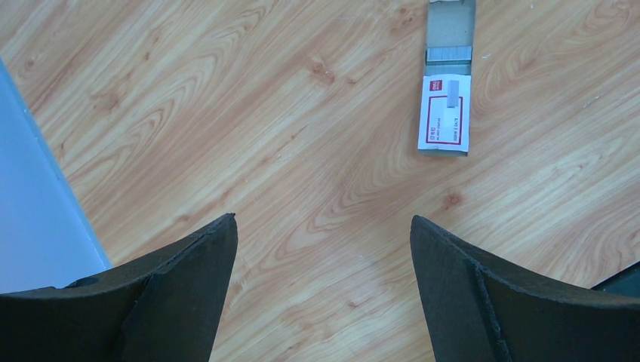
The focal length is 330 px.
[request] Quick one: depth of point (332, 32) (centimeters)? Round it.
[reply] 31 centimeters
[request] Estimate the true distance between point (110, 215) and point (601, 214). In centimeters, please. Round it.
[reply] 48 centimeters
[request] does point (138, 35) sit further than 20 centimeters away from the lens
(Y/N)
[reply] Y
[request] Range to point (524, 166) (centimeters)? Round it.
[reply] 27 centimeters
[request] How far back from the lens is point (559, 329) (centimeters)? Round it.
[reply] 6 centimeters
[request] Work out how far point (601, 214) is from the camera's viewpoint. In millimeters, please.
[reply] 253 millimeters
